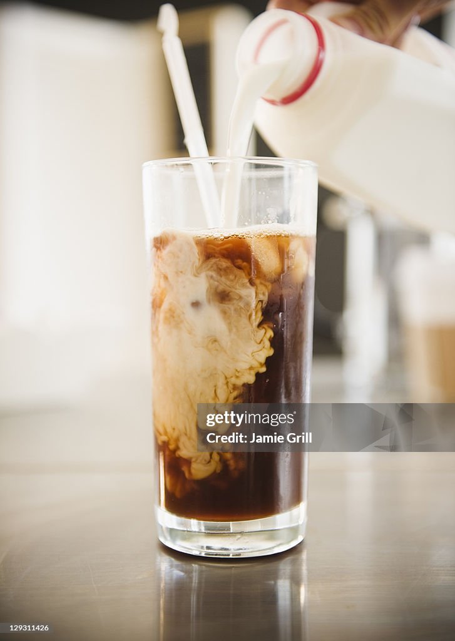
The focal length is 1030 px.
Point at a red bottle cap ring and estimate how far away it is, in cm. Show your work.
Location: (313, 69)
Endpoints: (293, 102), (301, 14)
Size in pixels = sqrt((301 - 293)**2 + (102 - 14)**2) = 88 px
True size ~ 3.8 cm
Distance from the camera = focal length * true size / size in pixels = 1030 * 3.8 / 88 = 44.5 cm
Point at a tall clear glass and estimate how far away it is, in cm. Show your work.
Location: (230, 343)
Endpoints: (226, 555), (233, 161)
Size in pixels = sqrt((233 - 226)**2 + (555 - 161)**2) = 394 px
True size ~ 15.0 cm
Distance from the camera = focal length * true size / size in pixels = 1030 * 15.0 / 394 = 39.2 cm
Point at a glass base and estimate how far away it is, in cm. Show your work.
Location: (233, 534)
Endpoints: (159, 536), (303, 532)
Size in pixels = sqrt((303 - 159)**2 + (536 - 532)**2) = 144 px
True size ~ 5.6 cm
Distance from the camera = focal length * true size / size in pixels = 1030 * 5.6 / 144 = 40.1 cm
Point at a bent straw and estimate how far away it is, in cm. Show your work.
Location: (187, 110)
Endpoints: (162, 4), (216, 225)
Size in pixels = sqrt((216 - 162)**2 + (225 - 4)**2) = 228 px
True size ~ 9.3 cm
Distance from the camera = focal length * true size / size in pixels = 1030 * 9.3 / 228 = 42.0 cm
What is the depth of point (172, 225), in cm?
39.5
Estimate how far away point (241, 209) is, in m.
0.391
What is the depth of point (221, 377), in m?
0.385
